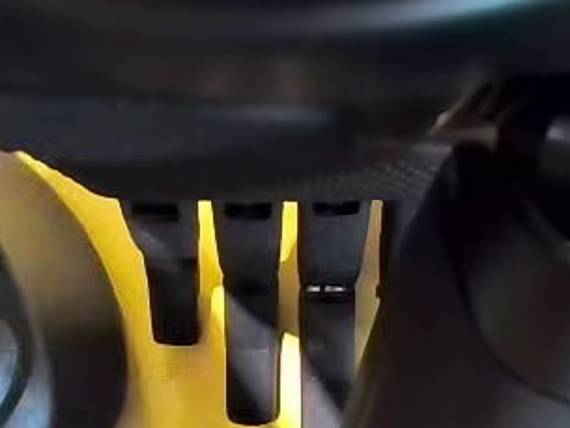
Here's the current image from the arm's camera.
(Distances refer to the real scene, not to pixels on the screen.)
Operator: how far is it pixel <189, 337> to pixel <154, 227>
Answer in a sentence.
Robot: The distance of pixel <189, 337> from pixel <154, 227> is about 4.8 cm.
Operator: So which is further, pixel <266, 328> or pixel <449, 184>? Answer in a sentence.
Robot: Out of pixel <266, 328> and pixel <449, 184>, the one further from the camera is pixel <266, 328>.
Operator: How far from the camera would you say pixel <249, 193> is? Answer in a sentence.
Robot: The estimated depth of pixel <249, 193> from the camera is 8.5 cm.
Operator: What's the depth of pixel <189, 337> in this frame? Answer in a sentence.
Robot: The z-distance from the camera to pixel <189, 337> is 16.5 cm.
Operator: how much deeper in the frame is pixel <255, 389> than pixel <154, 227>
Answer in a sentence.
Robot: The depth of pixel <255, 389> minus the depth of pixel <154, 227> comes out to 2.1 cm.
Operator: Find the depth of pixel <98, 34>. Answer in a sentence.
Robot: The estimated depth of pixel <98, 34> from the camera is 5.3 cm.
